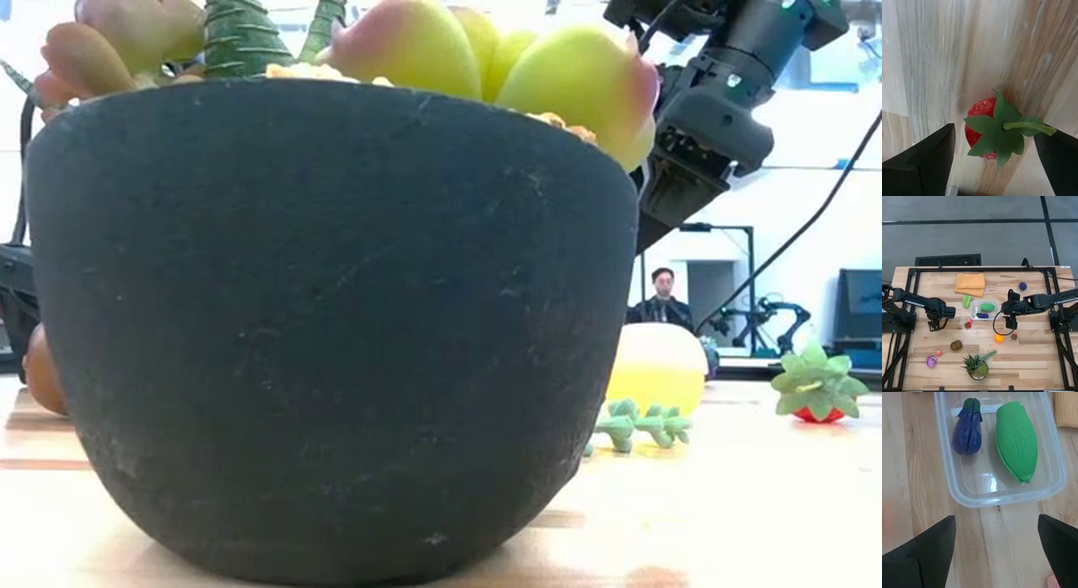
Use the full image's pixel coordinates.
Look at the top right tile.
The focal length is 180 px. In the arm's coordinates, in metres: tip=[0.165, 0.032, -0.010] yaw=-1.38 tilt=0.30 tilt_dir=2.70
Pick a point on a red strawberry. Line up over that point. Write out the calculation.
Red strawberry: at (982, 128)
Going straight down, the gripper lands at: (993, 130)
Gap right in the picture ≈ -0.004 m
Gap up in the picture ≈ 0.020 m
Picture right, in the arm's axes = (cos(yaw), sin(yaw)) = (cos(-1.38), sin(-1.38)) = (0.190, -0.982)
Picture up, in the arm's axes = (-sin(yaw), cos(yaw)) = (0.982, 0.190)
Move = gap right × picture right + gap up × picture up = -0.004 × (0.190, -0.982) + 0.020 × (0.982, 0.190) = (0.019, 0.008) m
Target = tip + move = (0.165, 0.032) + (0.019, 0.008) = (0.184, 0.040) m
Length of the move = √(0.019² + 0.008²) = 0.021 m
Lined up before the move (within 0.02 m)? 0.021 ≥ 0.02, so no
